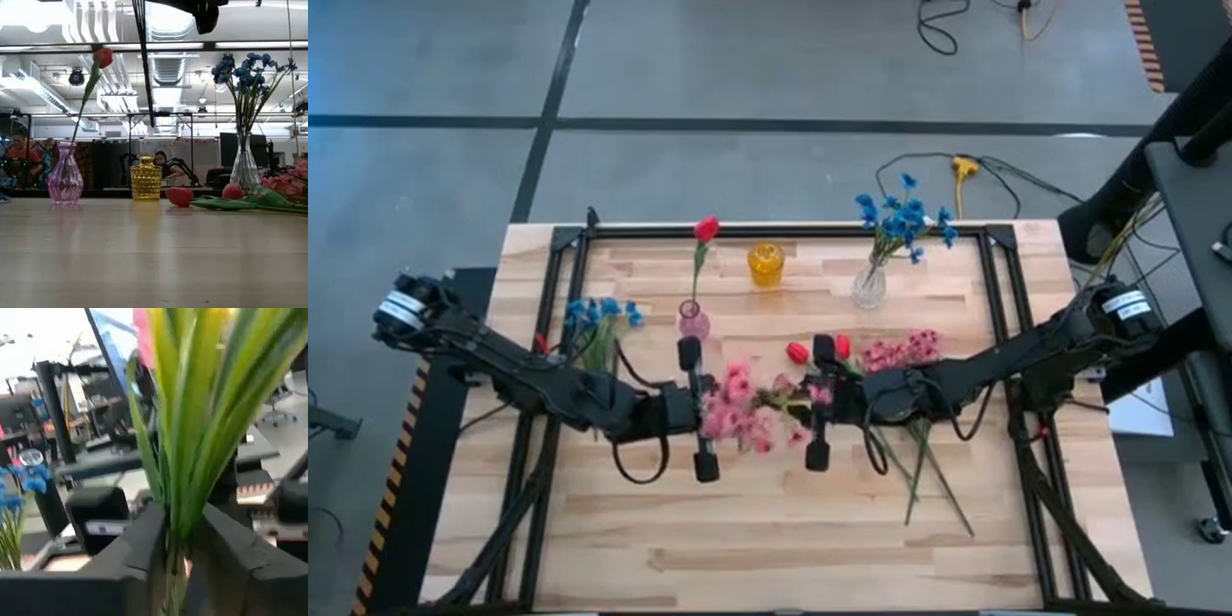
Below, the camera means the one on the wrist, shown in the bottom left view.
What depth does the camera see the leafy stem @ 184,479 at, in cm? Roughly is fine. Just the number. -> 9
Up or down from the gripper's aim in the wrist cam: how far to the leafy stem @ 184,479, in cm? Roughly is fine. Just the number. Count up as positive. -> +2
